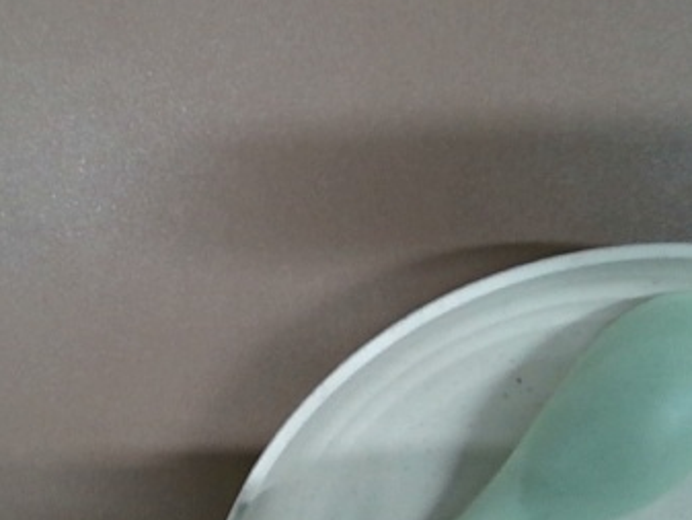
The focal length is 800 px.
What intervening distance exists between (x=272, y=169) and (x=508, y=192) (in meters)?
0.057

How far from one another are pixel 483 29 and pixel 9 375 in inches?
5.62

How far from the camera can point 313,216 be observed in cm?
19.3

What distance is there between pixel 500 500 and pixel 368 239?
6.9 cm

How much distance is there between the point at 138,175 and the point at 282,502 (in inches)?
3.43

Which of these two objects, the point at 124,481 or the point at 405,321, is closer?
the point at 405,321

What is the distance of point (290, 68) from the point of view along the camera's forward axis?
190 millimetres

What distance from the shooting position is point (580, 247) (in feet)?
0.650

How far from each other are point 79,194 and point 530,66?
0.111m

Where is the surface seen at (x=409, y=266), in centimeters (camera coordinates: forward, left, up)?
(19.6, -1.5, -0.2)

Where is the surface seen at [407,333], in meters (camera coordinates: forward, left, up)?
(0.174, -0.013, -0.016)

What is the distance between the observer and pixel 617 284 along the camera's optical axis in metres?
0.188

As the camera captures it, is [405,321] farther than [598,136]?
No

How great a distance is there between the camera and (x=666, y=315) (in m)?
0.187

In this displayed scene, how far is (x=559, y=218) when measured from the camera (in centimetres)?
19.7

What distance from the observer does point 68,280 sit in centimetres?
19.2

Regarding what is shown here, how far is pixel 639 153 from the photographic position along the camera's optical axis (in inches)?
7.73

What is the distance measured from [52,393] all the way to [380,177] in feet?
0.322

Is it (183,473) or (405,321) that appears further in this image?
(183,473)

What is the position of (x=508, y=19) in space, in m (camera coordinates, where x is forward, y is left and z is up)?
(0.191, -0.037, 0.055)

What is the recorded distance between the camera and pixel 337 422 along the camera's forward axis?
190 mm
